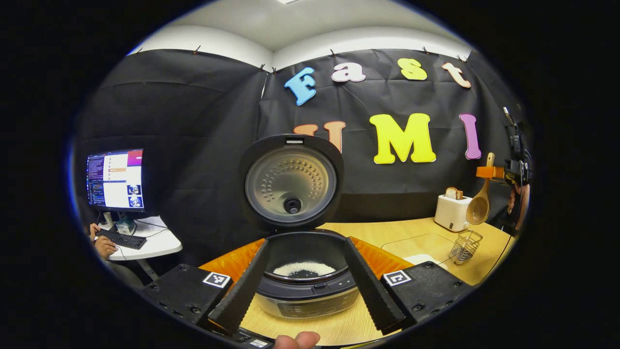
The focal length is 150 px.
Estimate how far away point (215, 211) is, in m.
0.777
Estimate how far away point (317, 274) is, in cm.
28.4
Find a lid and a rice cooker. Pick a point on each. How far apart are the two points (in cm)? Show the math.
Lid: pixel (291, 182), depth ~ 31.4 cm
Rice cooker: pixel (305, 286), depth ~ 16.1 cm
Difference in the image plane ~ 16.2 cm
Depth difference = 31.4 - 16.1 = 15.3 cm
Straight-line distance = sqrt(difference in the image plane**2 + depth difference**2) = sqrt(16.2**2 + 15.3**2) = 22.3 cm
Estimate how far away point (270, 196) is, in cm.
31.5
